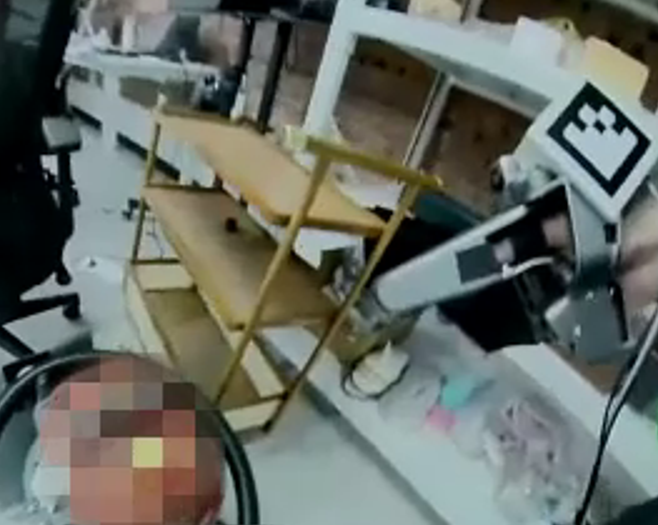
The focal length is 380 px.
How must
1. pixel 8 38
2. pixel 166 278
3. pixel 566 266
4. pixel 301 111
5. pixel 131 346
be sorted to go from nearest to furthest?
pixel 566 266 → pixel 8 38 → pixel 131 346 → pixel 166 278 → pixel 301 111

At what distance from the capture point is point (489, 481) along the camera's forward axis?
91.0 centimetres

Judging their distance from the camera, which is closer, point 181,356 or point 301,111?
point 181,356

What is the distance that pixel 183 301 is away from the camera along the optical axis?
1.312 m

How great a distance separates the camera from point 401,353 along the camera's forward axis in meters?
1.157

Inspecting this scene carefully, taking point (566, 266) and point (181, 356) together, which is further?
point (181, 356)

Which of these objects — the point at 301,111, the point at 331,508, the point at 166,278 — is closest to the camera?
the point at 331,508

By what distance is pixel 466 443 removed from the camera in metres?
0.977

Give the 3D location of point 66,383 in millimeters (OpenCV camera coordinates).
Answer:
(-376, 168, 438)

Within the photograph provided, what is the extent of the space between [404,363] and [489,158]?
765 mm

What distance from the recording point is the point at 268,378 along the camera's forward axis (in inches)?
41.07

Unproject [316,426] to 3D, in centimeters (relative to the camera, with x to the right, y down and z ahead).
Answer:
(-2.3, 50.3, 110.6)

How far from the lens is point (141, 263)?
46.39 inches

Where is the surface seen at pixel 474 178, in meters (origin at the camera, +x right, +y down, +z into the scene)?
(0.515, -0.301, 1.386)

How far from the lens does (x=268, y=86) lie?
146.9 centimetres

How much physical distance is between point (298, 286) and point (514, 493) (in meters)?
0.786

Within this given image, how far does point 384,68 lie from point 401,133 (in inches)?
10.53

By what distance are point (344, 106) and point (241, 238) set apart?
3.034 feet

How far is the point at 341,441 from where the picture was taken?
1095mm

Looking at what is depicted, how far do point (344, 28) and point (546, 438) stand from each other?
49.73 inches

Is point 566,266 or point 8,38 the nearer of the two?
point 566,266

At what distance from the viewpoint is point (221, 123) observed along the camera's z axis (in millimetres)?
1081

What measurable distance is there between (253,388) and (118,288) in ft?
2.197
